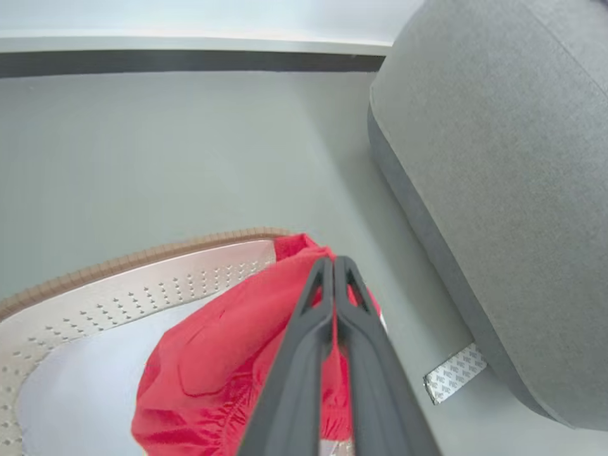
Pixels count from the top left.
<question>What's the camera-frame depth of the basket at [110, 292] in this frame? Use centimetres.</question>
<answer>27.1</answer>
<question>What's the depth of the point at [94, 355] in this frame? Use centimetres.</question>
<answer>30.4</answer>
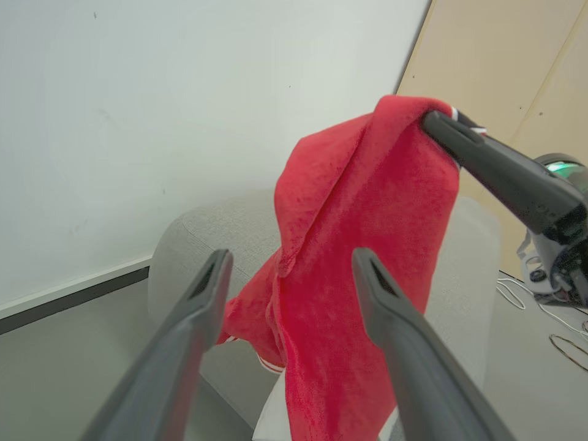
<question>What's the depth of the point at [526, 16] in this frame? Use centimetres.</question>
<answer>116.3</answer>
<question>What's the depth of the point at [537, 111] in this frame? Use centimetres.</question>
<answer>123.0</answer>
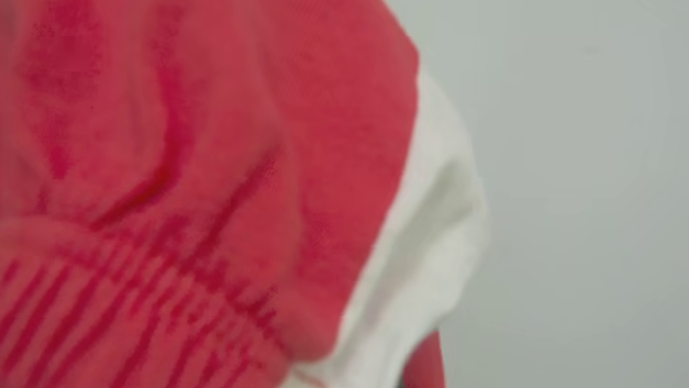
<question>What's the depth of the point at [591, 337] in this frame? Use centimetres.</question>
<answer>62.0</answer>
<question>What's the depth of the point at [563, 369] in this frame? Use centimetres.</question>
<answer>65.1</answer>
